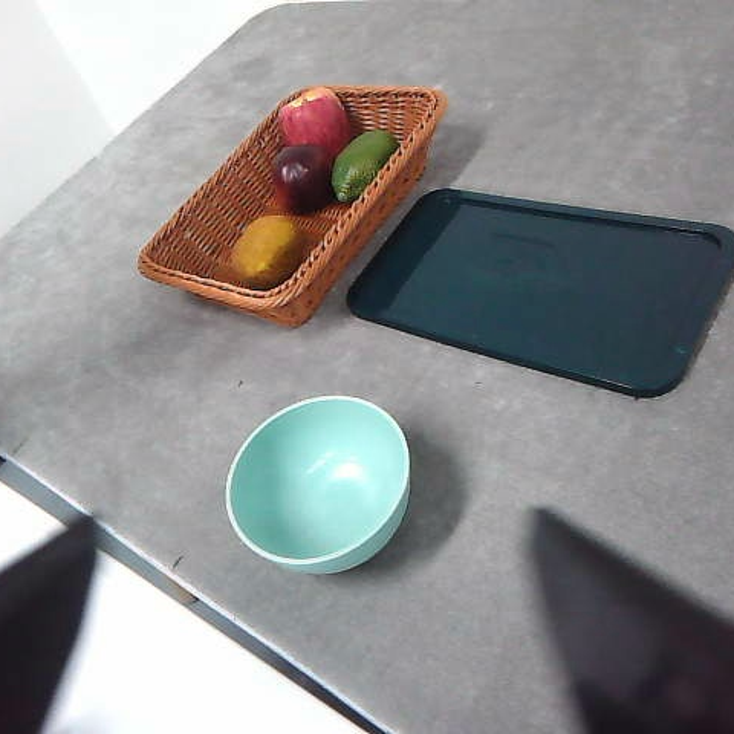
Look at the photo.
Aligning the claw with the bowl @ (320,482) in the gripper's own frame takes 0.4 centimetres right and 17.8 centimetres down.
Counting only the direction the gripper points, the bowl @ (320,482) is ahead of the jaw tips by 31.4 centimetres.
